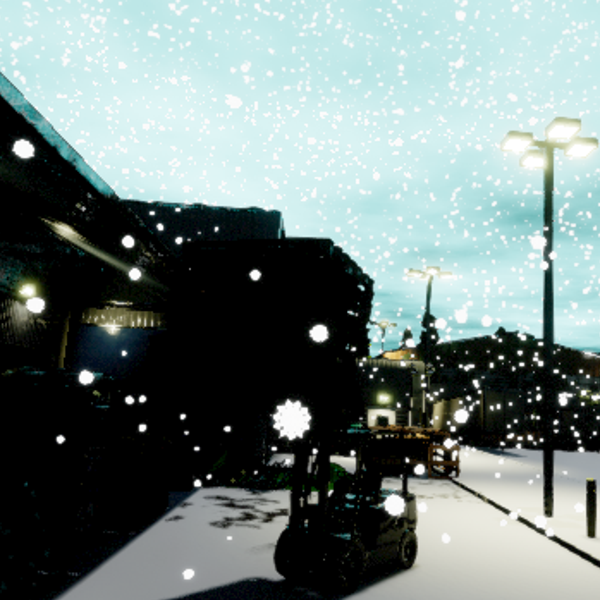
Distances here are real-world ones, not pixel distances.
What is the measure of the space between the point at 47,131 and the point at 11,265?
12479 millimetres

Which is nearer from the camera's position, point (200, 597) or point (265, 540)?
point (200, 597)

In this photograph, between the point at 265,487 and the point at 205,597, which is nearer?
the point at 205,597

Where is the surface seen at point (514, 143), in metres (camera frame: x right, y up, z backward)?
(5.85, 4.17, -14.52)

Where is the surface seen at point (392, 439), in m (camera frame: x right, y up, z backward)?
(3.89, -5.78, -22.06)

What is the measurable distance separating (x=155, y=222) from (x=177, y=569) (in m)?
16.4

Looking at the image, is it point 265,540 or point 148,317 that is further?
point 148,317

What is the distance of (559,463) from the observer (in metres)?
29.9

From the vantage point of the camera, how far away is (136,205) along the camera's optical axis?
2295 cm

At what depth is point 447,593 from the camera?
7615mm

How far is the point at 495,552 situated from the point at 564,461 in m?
25.0

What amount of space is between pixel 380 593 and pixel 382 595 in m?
0.07

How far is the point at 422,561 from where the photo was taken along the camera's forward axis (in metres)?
9.23

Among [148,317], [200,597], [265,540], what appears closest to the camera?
[200,597]

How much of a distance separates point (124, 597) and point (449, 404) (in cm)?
3879

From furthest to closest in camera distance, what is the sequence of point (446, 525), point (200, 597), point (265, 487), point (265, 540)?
point (265, 487), point (446, 525), point (265, 540), point (200, 597)

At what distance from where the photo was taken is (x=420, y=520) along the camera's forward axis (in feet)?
41.6

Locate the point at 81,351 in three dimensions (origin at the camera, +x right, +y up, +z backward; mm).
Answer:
(-8206, -2065, -21918)

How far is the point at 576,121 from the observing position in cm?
1338

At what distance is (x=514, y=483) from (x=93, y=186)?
1687 centimetres

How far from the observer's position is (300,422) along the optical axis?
1.61 meters

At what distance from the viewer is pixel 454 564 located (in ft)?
29.8

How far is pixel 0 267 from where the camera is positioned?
17.1 m
